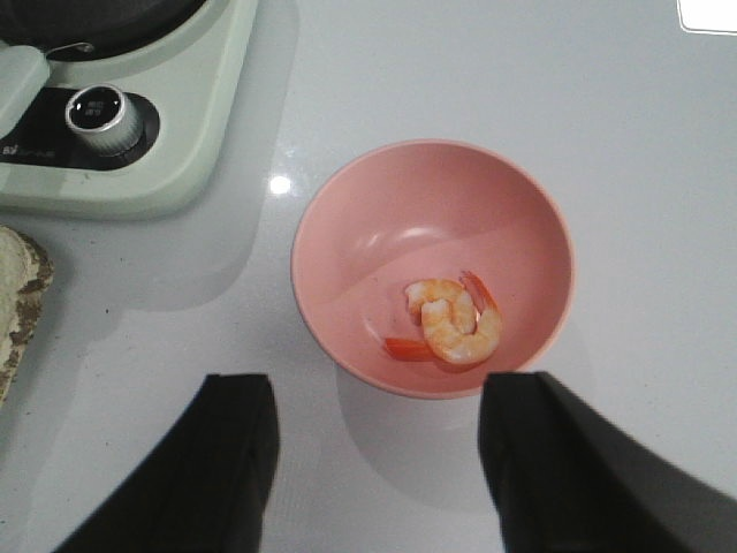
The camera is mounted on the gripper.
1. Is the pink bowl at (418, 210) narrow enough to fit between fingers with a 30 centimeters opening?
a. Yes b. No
a
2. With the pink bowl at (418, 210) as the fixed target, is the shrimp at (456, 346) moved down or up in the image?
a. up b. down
a
